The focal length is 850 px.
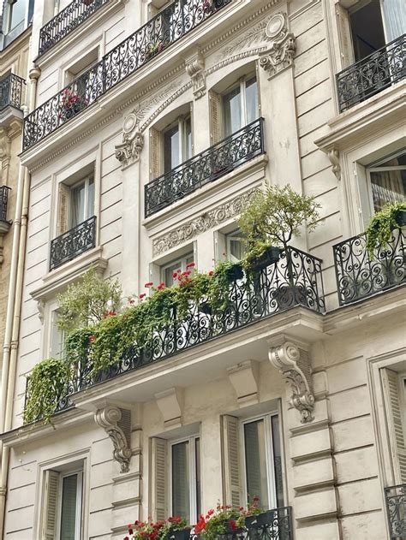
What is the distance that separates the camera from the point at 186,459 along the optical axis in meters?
13.0

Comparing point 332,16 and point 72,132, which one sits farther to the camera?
point 72,132

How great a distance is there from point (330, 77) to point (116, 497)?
23.9ft

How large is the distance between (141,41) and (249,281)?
7.34 metres

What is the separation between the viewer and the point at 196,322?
1230 cm

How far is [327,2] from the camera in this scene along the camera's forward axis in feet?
45.1

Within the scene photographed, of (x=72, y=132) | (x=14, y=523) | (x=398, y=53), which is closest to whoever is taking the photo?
(x=398, y=53)

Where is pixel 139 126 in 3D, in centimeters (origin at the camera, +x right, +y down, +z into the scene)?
(-122, -276, 1631)

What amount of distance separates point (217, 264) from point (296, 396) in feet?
8.85

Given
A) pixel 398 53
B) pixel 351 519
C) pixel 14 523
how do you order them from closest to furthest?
pixel 351 519, pixel 398 53, pixel 14 523

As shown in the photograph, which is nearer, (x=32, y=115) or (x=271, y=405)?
(x=271, y=405)

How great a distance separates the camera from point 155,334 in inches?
508

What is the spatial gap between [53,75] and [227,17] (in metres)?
6.31

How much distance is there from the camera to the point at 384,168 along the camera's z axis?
40.0ft

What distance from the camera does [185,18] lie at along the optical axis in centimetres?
1620

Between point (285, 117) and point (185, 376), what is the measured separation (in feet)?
14.4

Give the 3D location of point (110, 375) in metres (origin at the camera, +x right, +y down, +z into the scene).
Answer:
(-1.42, 1.63, 13.18)

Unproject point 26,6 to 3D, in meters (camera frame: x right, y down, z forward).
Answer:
(-4.76, -7.09, 22.91)

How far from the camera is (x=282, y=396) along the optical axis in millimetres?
11648

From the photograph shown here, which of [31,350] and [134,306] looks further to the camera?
[31,350]

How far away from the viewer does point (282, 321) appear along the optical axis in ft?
35.8

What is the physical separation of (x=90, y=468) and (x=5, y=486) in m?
2.43

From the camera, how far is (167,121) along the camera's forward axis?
16047mm
